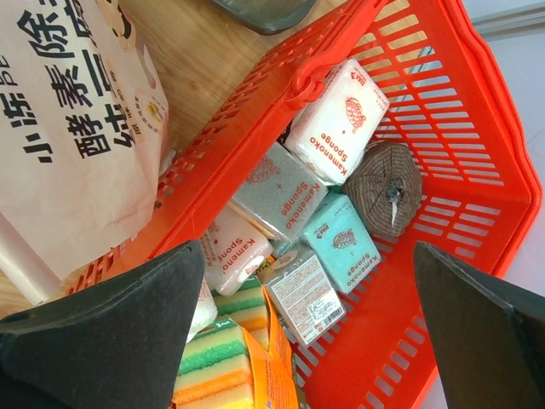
As a diptych made by cutting this image in two, which panel omits the part of the printed paper litter bag at (x=60, y=101), right or left? Answer: right
In the picture, is moving to the printed paper litter bag at (x=60, y=101) from the centre a move towards or away from the right edge? Answer: away from
